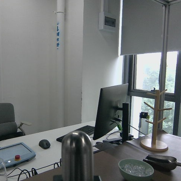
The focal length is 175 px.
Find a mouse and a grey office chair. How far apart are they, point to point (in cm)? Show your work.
Mouse: pixel (44, 143), depth ≈ 125.9 cm
Grey office chair: pixel (4, 121), depth ≈ 221.5 cm
Gap in the image plane ≈ 61.8 cm
Depth gap = 221.5 − 125.9 = 95.6 cm
Total distance = √(gap in the image plane² + depth gap²) = √(61.8² + 95.6²) = 113.8 cm
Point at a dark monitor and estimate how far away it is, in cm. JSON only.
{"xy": [112, 109], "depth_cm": 116.9}
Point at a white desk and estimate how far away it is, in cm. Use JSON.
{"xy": [57, 142], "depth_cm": 134.3}
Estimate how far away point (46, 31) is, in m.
2.929
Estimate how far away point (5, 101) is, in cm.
267.0
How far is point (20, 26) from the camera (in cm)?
267.6
